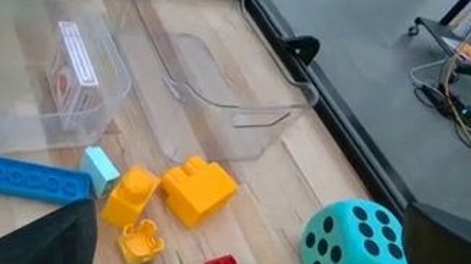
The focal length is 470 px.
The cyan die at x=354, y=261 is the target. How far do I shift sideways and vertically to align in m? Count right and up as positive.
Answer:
[0.128, -0.206]
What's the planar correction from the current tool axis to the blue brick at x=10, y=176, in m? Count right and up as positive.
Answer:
[-0.187, -0.122]
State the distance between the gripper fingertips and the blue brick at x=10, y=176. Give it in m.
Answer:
0.363
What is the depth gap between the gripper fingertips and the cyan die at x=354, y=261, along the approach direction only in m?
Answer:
0.278
